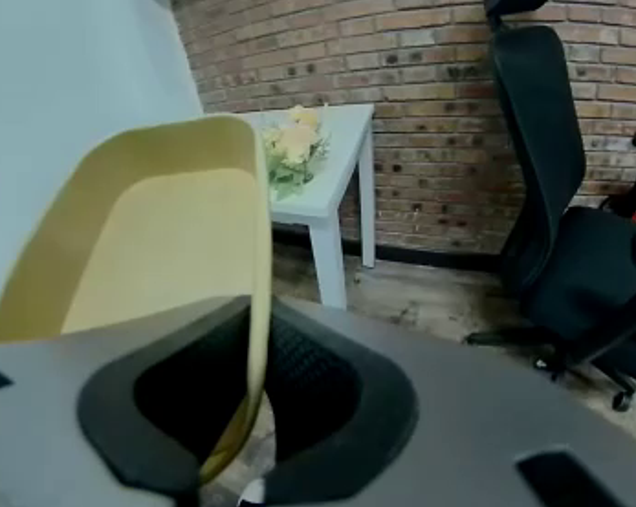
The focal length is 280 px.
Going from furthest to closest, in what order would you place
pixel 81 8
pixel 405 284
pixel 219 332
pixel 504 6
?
pixel 405 284, pixel 81 8, pixel 504 6, pixel 219 332

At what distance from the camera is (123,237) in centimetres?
14.6

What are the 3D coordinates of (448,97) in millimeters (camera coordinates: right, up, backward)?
(447, 474, -787)

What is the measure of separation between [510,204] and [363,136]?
0.674 m

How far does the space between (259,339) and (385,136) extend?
99.9 cm

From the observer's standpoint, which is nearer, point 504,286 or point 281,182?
point 281,182

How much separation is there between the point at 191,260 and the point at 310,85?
0.958 m

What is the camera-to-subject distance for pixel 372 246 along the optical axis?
1.283 m

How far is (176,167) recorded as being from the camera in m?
0.166

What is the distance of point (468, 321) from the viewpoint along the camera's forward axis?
1109 mm

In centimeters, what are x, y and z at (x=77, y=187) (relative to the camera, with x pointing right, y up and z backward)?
(-14.3, 3.1, -12.6)

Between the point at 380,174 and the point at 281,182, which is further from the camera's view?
the point at 380,174

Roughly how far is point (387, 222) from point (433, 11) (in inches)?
32.90

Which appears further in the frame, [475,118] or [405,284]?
[405,284]

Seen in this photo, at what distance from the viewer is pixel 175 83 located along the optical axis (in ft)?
3.035

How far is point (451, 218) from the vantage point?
1.118m

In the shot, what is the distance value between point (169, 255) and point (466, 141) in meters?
1.013

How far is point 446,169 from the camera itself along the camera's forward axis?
3.187 ft

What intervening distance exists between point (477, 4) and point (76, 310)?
1044 mm

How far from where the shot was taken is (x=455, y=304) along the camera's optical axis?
3.826 ft

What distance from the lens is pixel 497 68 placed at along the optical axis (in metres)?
0.387

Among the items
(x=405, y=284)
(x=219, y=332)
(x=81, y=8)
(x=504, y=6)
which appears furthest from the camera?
(x=405, y=284)

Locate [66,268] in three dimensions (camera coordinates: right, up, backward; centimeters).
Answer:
(-13.8, -1.8, -12.2)
